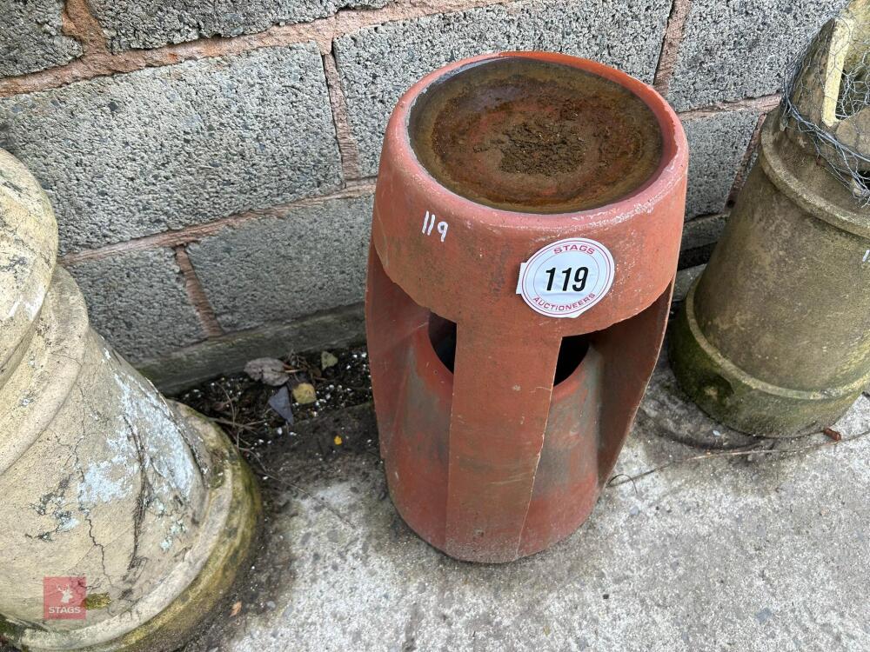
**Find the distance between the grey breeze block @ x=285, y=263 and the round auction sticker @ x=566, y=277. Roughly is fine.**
Estimated: 22 inches.

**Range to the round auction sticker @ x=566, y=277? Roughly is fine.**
It's about 27 inches away.

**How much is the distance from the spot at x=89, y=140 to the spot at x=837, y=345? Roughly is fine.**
roughly 36 inches

